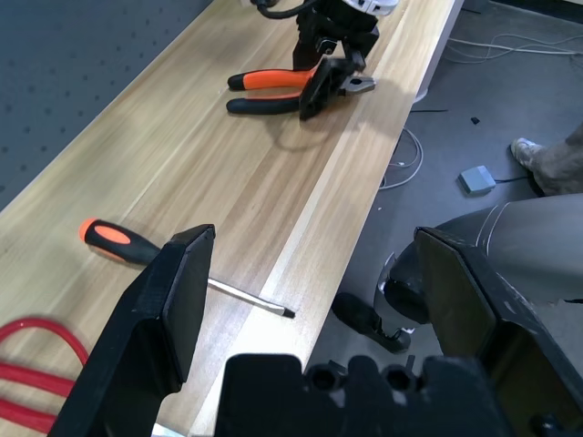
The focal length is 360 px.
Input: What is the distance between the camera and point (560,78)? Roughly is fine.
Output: about 1300 millimetres
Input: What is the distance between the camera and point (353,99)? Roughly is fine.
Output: about 386 millimetres
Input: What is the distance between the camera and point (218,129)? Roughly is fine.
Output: about 359 millimetres
